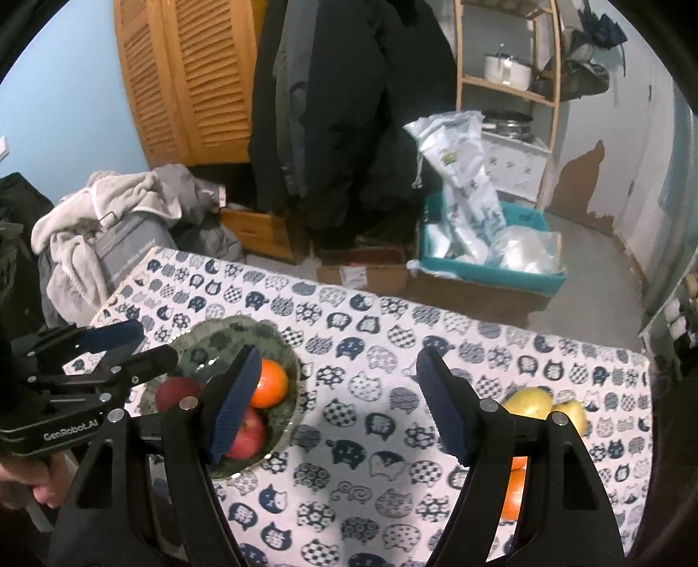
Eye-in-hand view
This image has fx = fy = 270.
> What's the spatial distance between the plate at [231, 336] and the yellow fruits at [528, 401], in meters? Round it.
About 0.44 m, straight-line.
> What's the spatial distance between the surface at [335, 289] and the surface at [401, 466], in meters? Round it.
About 0.28 m, straight-line.
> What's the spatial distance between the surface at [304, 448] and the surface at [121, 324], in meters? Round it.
About 0.23 m, straight-line.
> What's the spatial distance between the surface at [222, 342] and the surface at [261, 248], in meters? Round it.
About 0.67 m, straight-line.
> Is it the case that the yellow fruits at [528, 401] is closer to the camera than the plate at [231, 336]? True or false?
True
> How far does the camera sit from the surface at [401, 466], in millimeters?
Estimated at 253 mm.
